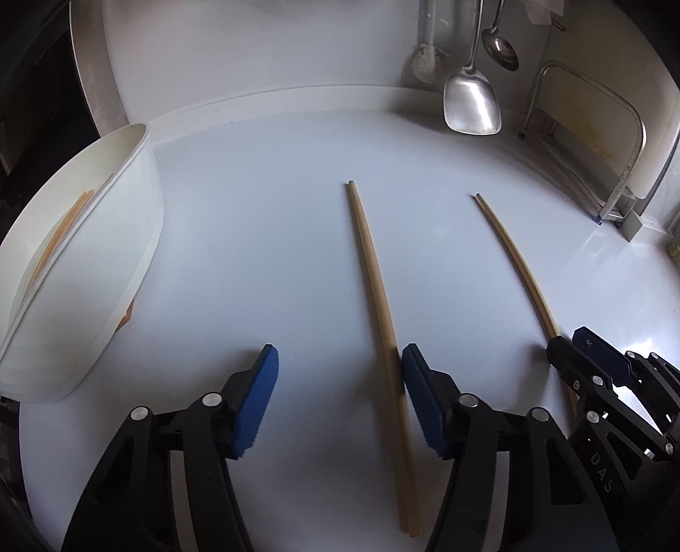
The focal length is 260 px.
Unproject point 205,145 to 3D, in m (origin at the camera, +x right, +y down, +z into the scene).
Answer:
(-0.174, -0.180, 0.271)

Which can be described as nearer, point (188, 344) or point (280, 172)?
point (188, 344)

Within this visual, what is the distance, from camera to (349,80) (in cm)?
29.2

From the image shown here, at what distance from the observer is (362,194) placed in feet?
0.655

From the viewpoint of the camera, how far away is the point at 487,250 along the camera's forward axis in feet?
0.552

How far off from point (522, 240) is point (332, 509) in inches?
8.94

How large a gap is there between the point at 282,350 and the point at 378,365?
49 millimetres

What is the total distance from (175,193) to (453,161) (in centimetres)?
29.1

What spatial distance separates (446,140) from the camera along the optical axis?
0.884 feet

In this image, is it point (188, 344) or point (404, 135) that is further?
point (404, 135)

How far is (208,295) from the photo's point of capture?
14.8cm

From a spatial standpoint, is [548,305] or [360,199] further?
[360,199]

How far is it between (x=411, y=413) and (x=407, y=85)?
1.347ft

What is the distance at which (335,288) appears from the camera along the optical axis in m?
0.150

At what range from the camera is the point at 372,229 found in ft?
0.581

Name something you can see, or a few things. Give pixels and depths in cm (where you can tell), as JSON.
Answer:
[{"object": "white counter", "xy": [255, 255], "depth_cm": 16.5}, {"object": "white bowl", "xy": [106, 255]}]

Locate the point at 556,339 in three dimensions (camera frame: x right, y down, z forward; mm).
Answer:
(129, 33, 114)

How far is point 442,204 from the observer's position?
0.640ft
